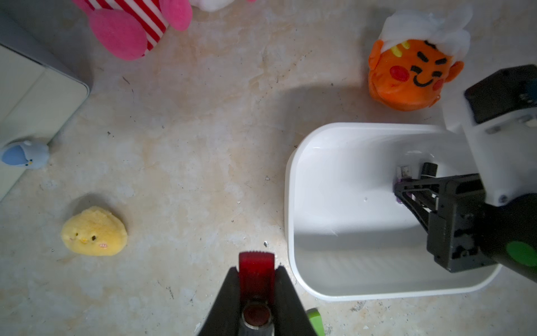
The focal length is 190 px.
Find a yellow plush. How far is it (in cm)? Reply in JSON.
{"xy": [94, 232], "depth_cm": 19.7}
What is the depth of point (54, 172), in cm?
21.8
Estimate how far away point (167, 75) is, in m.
0.23
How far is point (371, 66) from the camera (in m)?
0.22
